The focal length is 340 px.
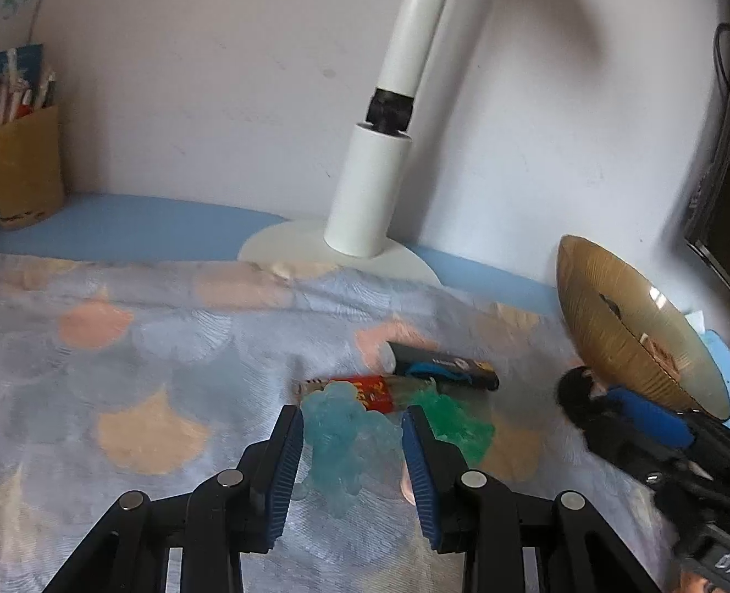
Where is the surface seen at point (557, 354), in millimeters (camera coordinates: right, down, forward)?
(171, 48, 264)

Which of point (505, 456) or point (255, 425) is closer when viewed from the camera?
point (255, 425)

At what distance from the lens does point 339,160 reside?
12.49 inches

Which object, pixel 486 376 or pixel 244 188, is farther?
pixel 244 188

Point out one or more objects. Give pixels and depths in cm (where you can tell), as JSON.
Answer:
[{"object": "patterned cloth", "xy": [79, 401], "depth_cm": 12.1}, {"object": "tan pen holder", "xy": [24, 170]}, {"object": "white desk lamp", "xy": [370, 192], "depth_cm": 24.7}, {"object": "red packet", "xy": [370, 393], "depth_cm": 17.2}, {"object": "black box", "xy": [444, 371], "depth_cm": 18.8}]

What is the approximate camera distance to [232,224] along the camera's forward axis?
30.8cm

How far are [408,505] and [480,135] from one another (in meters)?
0.32

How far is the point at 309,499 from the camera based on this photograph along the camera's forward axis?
0.13 metres

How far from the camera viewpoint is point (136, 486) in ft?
0.34

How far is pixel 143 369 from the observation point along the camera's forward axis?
15.1 centimetres

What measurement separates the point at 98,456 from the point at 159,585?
0.10 meters

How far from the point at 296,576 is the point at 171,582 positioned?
50 millimetres

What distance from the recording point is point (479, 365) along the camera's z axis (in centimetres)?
21.0

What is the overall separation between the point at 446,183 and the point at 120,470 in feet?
1.16

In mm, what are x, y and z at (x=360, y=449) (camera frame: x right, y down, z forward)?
(-2, 71, 149)

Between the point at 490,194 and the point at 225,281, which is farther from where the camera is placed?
the point at 490,194

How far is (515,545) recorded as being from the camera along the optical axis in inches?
1.98

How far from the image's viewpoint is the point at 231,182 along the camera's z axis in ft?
1.06
